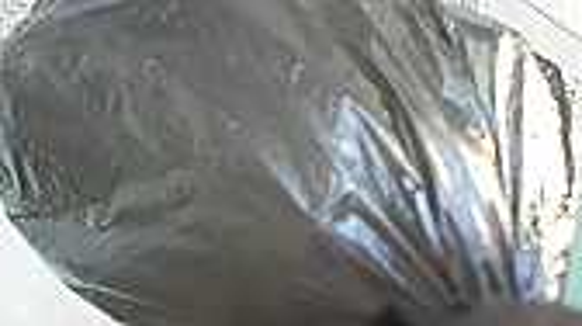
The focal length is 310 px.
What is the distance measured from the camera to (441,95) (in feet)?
0.41

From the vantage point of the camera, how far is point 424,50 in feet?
0.43

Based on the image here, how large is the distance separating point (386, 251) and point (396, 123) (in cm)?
4.9

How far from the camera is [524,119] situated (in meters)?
0.13

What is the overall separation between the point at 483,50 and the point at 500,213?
0.07 metres

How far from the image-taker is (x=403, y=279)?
0.12 m

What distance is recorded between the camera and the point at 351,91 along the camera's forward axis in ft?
0.42

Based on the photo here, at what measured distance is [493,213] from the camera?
119 mm

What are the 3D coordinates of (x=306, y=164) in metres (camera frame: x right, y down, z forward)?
(0.006, 0.001, 0.127)

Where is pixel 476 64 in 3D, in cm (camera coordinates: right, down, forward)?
(7.6, -4.1, 12.9)

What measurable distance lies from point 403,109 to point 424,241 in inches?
2.00

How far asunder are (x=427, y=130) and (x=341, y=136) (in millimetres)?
33

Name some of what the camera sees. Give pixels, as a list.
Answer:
- trash bag (199,164)

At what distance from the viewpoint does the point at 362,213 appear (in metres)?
0.12

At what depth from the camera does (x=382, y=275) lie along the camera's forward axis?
11.9 cm
